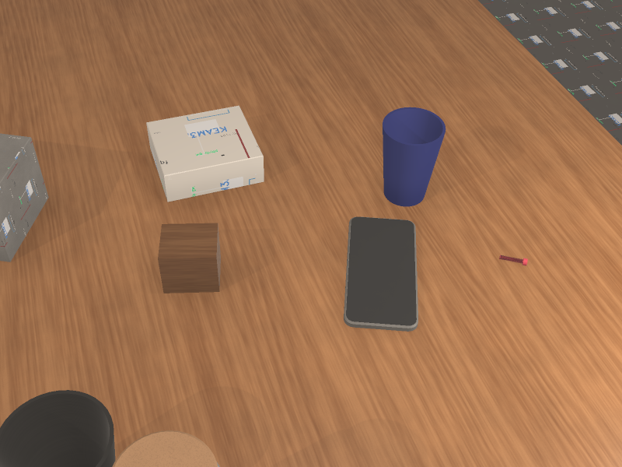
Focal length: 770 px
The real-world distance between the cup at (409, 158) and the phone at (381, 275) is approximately 0.130 metres.
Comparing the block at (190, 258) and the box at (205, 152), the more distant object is the box.
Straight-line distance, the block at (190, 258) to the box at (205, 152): 0.175 metres.
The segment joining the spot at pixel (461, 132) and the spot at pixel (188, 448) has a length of 0.614 metres.
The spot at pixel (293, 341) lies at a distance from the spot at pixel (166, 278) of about 0.142 metres.
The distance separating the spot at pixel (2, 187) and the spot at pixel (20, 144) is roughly 0.060 metres.
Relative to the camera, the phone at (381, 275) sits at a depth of 0.803 metres.
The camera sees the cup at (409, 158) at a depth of 0.829 metres.
